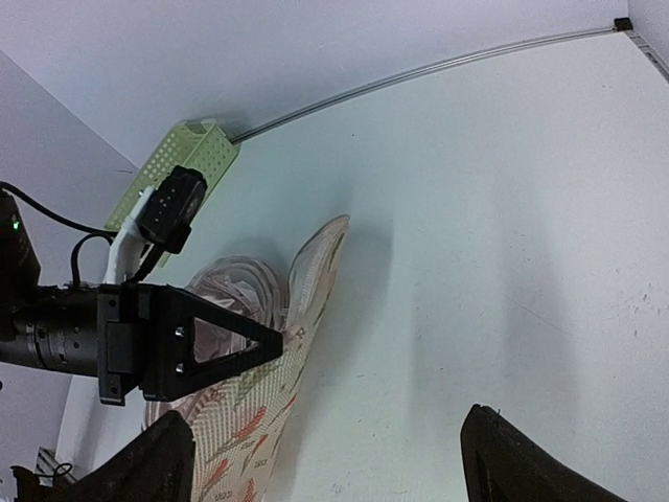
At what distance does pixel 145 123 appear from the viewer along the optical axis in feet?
2.39

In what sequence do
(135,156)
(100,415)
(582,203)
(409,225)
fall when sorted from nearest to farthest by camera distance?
(582,203)
(409,225)
(100,415)
(135,156)

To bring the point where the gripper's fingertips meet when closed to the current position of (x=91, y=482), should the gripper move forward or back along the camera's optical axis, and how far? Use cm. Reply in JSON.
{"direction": "back", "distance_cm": 4.1}

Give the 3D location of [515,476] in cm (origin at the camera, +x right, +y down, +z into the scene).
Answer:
(4.4, 5.2, 6.4)

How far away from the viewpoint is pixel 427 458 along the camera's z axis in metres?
0.26

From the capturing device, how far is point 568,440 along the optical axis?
0.21 meters

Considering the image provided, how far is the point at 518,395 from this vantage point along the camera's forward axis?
0.25 meters

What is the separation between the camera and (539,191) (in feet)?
1.05

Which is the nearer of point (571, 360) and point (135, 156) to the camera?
point (571, 360)

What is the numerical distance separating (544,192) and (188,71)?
2.082ft

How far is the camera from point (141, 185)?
27.79 inches

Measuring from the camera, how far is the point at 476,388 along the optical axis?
0.879ft

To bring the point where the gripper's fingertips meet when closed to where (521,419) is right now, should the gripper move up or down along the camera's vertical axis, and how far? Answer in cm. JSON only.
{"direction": "down", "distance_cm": 8.2}

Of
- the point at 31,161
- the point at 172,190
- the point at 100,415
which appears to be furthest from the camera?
the point at 31,161

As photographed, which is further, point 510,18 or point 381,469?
point 510,18

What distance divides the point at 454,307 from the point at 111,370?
0.28m

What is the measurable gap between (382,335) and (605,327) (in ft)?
0.68

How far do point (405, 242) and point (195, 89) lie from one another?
0.54m

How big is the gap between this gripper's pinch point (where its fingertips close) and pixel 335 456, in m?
0.24

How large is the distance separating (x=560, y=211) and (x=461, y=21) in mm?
363

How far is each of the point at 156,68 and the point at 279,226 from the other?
1.443 feet

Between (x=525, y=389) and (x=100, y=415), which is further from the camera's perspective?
(x=100, y=415)

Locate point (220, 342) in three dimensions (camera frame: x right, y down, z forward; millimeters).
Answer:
(-112, 95, 357)

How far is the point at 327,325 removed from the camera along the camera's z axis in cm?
37.4

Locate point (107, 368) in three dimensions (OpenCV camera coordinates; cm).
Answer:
(-11.3, 6.0, 15.5)

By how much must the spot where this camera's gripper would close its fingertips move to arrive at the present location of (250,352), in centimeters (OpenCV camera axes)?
(-4.7, 1.0, 11.5)

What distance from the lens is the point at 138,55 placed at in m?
0.56
